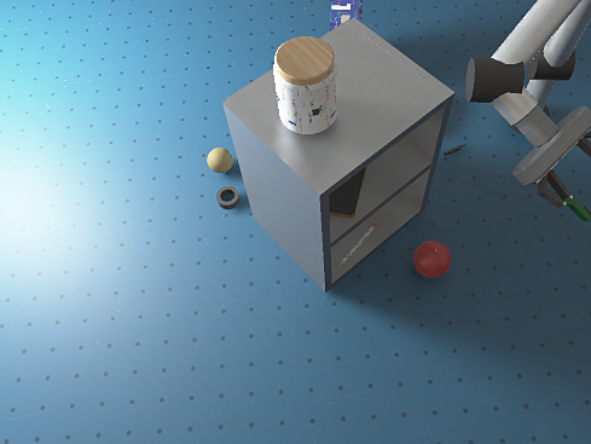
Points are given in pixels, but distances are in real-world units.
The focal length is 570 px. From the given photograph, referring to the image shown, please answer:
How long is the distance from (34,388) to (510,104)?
97.9 centimetres

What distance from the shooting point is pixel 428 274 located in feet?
3.59

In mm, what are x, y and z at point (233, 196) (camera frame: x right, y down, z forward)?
(-135, -56, 1260)

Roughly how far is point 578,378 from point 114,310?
89.7 cm

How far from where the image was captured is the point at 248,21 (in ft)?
5.03

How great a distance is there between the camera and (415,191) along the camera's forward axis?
3.789 ft

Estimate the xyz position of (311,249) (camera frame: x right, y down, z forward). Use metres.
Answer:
(0.029, 0.050, 1.021)

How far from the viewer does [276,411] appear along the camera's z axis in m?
1.02

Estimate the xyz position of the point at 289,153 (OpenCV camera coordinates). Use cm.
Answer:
(-0.9, -10.4, 85.5)

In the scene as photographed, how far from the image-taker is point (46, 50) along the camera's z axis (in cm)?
152.7

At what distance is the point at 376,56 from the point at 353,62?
0.133 feet

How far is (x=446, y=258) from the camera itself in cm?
108.5

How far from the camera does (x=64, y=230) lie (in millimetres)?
1246

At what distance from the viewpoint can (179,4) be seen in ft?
5.20

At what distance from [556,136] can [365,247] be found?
438mm

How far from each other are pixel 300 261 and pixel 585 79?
0.85 m

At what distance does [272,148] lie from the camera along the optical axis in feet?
2.83
